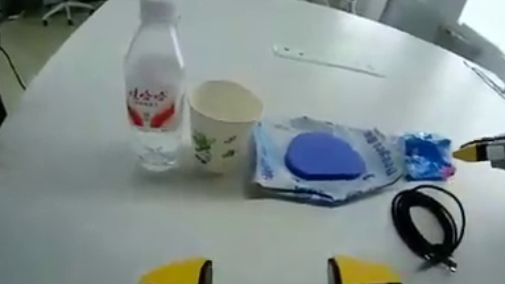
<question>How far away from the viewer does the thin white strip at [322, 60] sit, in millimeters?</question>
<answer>Close to 614 mm.</answer>
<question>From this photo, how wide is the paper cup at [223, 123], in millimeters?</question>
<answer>I'd estimate 62 mm.</answer>
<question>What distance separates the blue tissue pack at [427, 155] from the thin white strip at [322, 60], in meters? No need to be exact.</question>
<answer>Close to 0.32 m.</answer>
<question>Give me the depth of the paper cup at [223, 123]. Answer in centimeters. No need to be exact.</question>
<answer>Maybe 25 cm.</answer>
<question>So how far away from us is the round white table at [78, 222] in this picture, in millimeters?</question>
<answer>208 mm.</answer>
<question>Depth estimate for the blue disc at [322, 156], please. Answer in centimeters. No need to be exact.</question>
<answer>Close to 35 cm.</answer>
